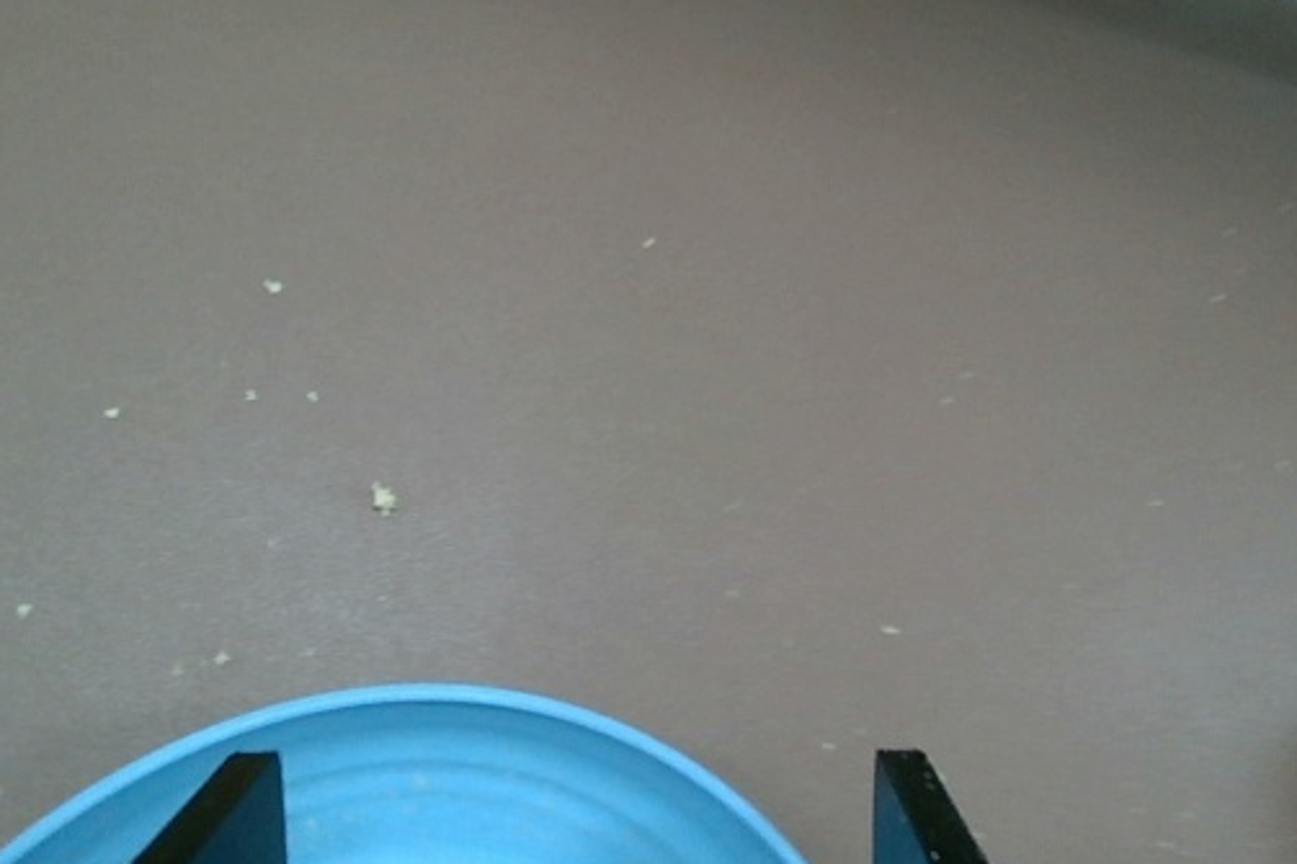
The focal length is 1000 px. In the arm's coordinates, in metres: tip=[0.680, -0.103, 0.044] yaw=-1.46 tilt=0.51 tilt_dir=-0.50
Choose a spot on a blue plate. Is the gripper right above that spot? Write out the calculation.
Blue plate: pixel (457, 860)
Where the gripper would land: (552, 766)
Error right in the picture ≈ -0.015 m
Error up in the picture ≈ -0.016 m
Picture right, in the arm's axes = (cos(yaw), sin(yaw)) = (cos(-1.46), sin(-1.46)) = (0.111, -0.994)
Picture up, in the arm's axes = (-sin(yaw), cos(yaw)) = (0.994, 0.111)
Move = error right · picture right + error up · picture up = -0.015 · (0.111, -0.994) + (-0.016) · (0.994, 0.111) = (-0.018, 0.013) m
Target = tip + move = (0.680, -0.103) + (-0.018, 0.013) = (0.662, -0.090) m
Length of the move = √((-0.018)² + 0.013²) = 0.022 m
Lined up (within 0.02 m)? 0.022 ≥ 0.02, so no
